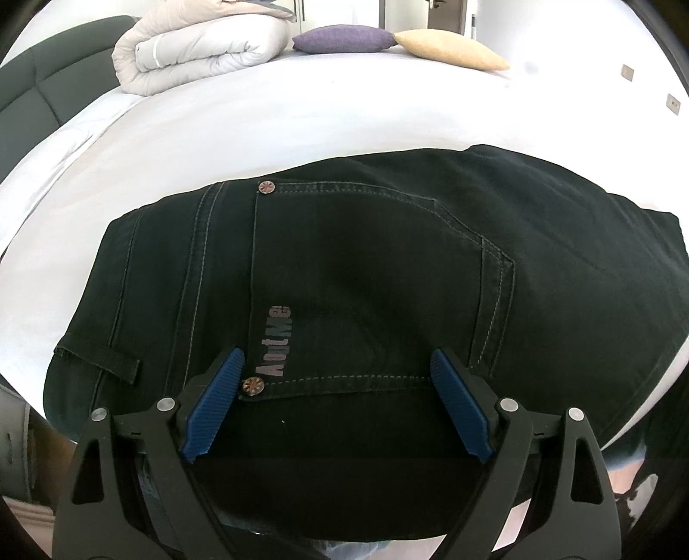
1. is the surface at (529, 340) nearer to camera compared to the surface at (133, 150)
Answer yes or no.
Yes.
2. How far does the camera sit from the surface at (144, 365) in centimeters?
Approximately 10.3 centimetres.
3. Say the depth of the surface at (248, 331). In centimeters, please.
Approximately 11.4 centimetres.
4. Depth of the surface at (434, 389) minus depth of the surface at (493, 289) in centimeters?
Approximately -2.2 centimetres.
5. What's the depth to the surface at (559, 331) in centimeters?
Approximately 10.7 centimetres.
